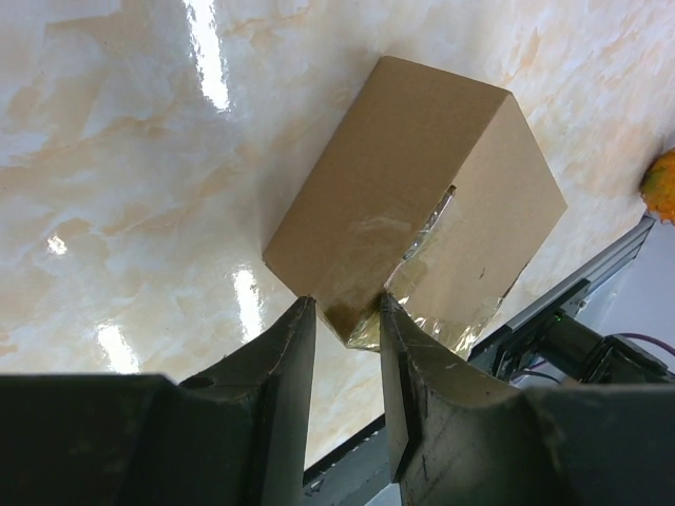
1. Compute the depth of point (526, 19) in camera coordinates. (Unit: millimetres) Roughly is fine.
216 millimeters
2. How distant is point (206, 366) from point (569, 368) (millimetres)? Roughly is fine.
442 millimeters
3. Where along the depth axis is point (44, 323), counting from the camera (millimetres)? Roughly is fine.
136 millimeters
